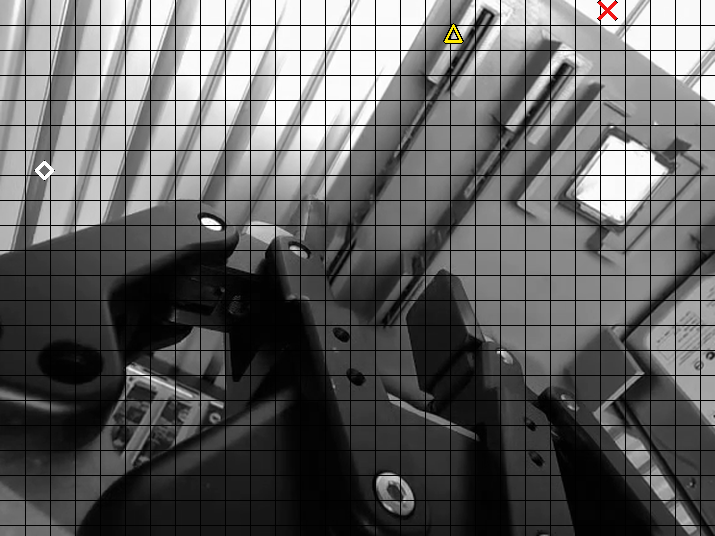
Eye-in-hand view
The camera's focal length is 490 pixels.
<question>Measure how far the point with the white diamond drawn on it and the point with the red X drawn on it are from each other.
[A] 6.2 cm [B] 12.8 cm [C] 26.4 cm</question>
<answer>C</answer>
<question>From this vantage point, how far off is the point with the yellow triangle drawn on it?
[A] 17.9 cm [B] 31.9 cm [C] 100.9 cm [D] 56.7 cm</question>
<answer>A</answer>
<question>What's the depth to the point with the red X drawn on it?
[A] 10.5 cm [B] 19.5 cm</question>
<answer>B</answer>
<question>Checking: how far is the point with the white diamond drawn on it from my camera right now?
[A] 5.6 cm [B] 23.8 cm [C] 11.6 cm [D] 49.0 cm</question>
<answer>B</answer>
